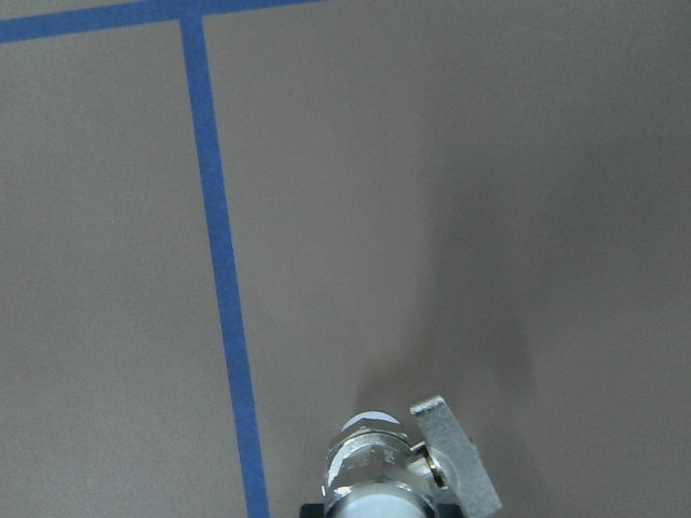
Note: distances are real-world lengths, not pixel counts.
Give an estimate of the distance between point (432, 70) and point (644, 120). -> About 0.100 meters, straight-line.
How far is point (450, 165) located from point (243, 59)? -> Straight line: 0.106 meters.
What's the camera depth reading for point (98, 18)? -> Roughly 0.225 meters.
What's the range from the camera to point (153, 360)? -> Roughly 0.235 meters.
